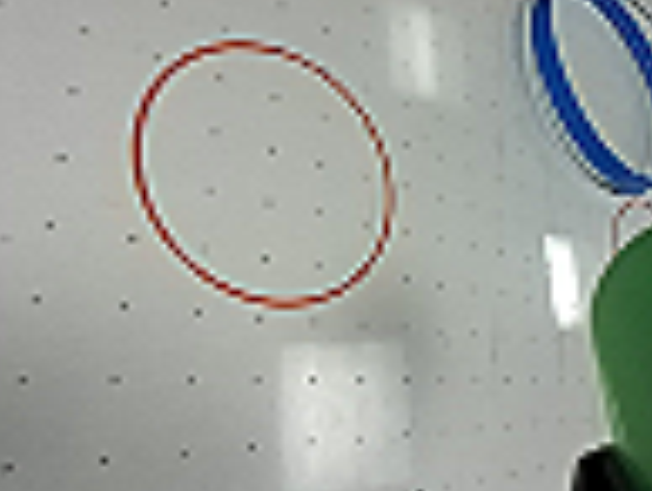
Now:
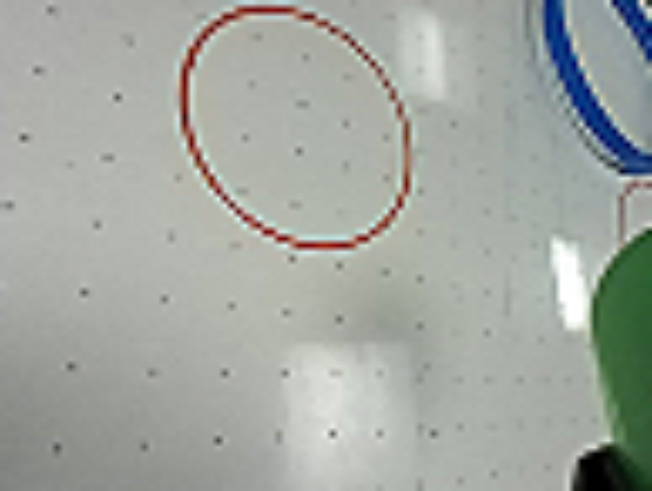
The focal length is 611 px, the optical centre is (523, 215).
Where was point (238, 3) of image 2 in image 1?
[199, 41]
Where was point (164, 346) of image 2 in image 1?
[117, 433]
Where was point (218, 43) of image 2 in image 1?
[176, 86]
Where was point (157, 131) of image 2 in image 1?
[108, 191]
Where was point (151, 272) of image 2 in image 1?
[101, 351]
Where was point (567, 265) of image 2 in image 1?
[560, 298]
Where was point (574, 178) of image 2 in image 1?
[566, 203]
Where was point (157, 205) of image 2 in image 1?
[109, 274]
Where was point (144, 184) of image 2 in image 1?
[93, 253]
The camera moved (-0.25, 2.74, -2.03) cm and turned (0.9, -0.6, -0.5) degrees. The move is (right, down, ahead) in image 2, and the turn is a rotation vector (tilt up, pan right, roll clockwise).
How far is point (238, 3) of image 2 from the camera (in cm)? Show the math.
In image 1: (199, 41)
Lens distortion: small
Corrected for the turn = (199, 41) rotated by (-0.9, 0.6, 0.5) degrees = (210, 49)
Parallax in y = 49 - 3 = 46 px
Pixels from centre = 49 - 215 = -166 px
Depth = (focal length * move down - pixels from centre * move ahead) / parallax = (611 * 2.74 - (-166) * (-2.03)) / 46 = (1674.14 - 336.98) / 46 = 1337.16 / 46 = 29.1 cm
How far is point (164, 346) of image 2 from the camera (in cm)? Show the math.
In image 1: (117, 433)
Lens distortion: small
Corrected for the turn = (117, 433) rotated by (-0.9, 0.6, 0.5) degrees = (122, 439)
Parallax in y = 439 - 346 = 93 px
Pixels from centre = 439 - 215 = 224 px
Depth = (focal length * move down - pixels from centre * move ahead) / parallax = (611 * 2.74 - 224 * (-2.03)) / 93 = (1674.14 - (-454.72)) / 93 = 2128.86 / 93 = 22.9 cm
